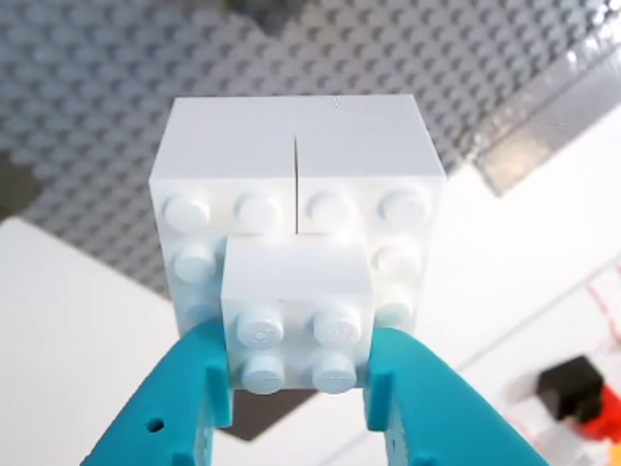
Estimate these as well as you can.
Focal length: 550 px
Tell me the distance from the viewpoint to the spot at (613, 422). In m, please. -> about 0.37 m
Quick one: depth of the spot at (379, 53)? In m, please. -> about 0.18 m
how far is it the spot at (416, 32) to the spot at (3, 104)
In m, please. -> about 0.13 m
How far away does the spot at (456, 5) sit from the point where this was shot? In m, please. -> about 0.18 m
